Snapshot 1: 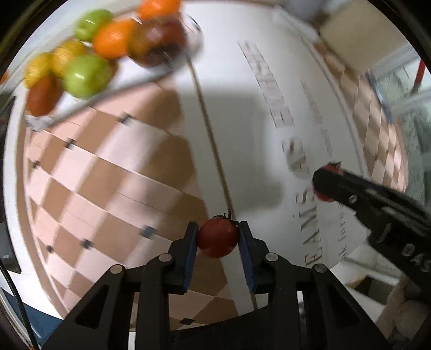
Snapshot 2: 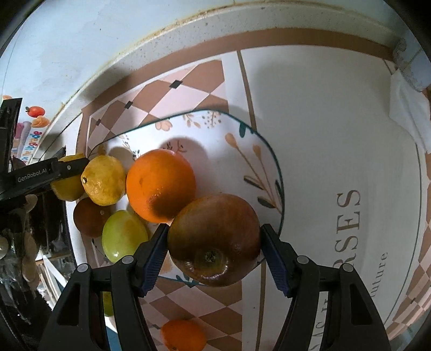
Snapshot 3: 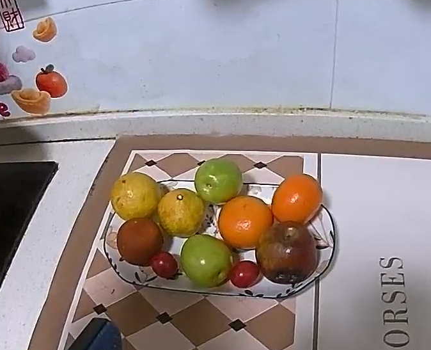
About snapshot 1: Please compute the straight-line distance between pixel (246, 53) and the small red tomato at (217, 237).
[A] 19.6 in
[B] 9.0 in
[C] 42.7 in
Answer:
[B] 9.0 in
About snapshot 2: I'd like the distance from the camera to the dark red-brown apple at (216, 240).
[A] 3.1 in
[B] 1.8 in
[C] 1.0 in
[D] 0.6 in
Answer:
[A] 3.1 in
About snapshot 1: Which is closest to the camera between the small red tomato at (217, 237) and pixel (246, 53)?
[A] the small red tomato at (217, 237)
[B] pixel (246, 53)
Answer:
[A] the small red tomato at (217, 237)
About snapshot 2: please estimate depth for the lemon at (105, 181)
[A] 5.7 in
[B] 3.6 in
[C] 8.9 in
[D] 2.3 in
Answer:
[A] 5.7 in
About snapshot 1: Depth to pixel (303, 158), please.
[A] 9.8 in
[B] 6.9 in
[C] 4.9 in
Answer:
[B] 6.9 in
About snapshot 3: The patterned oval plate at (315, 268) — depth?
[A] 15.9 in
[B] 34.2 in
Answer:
[A] 15.9 in
